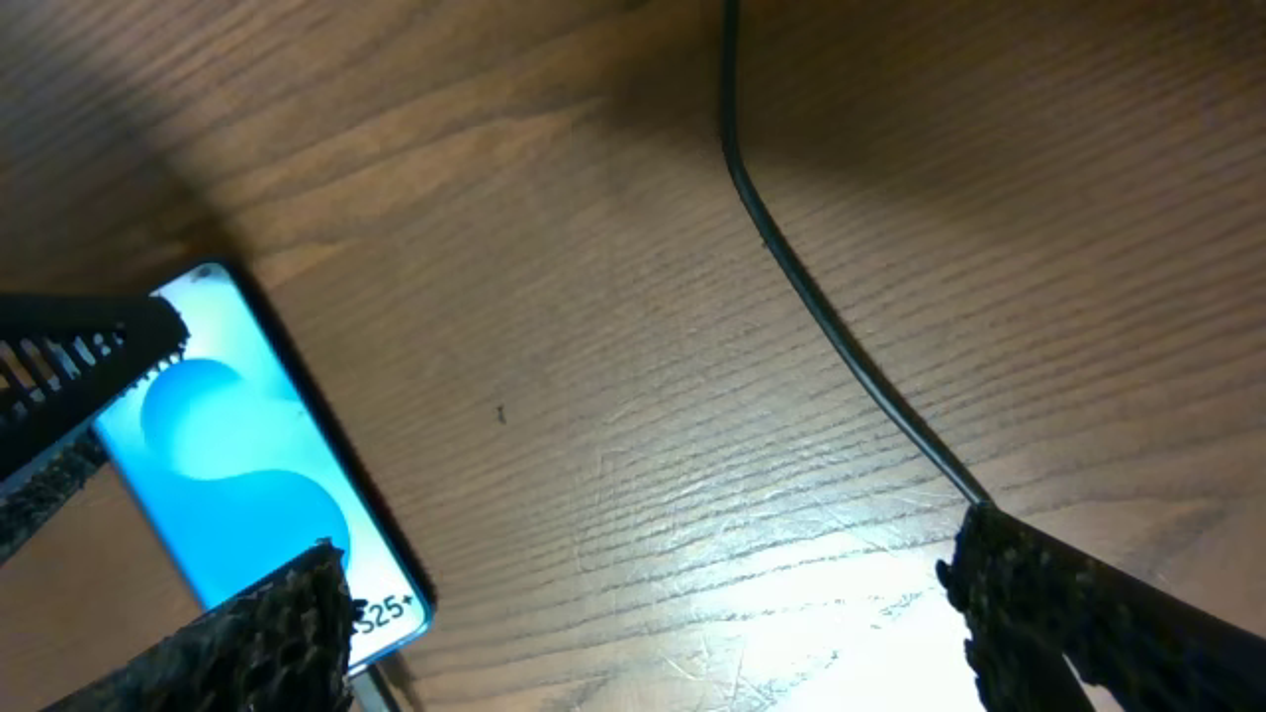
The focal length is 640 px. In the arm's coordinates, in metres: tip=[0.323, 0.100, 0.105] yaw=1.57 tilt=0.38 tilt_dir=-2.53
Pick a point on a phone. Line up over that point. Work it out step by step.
Phone: at (226, 444)
Spot straight below the gripper: (708, 420)
Offset right in the picture ≈ -0.177 m
Offset up in the picture ≈ -0.017 m
Picture right, in the arm's axes = (cos(yaw), sin(yaw)) = (cos(1.57), sin(1.57)) = (0.001, 1.000)
Picture up, in the arm's axes = (-sin(yaw), cos(yaw)) = (-1.000, 0.001)
Move = offset right × picture right + offset up × picture up = -0.177 × (0.001, 1.000) + (-0.017) × (-1.000, 0.001) = (0.017, -0.177) m
New position = tip + move = (0.323, 0.100) + (0.017, -0.177) = (0.340, -0.077) m
Length of the move = √(0.017² + (-0.177)²) = 0.178 m
Lined up to begin with (within 0.02 m)? 0.178 ≥ 0.02, so no
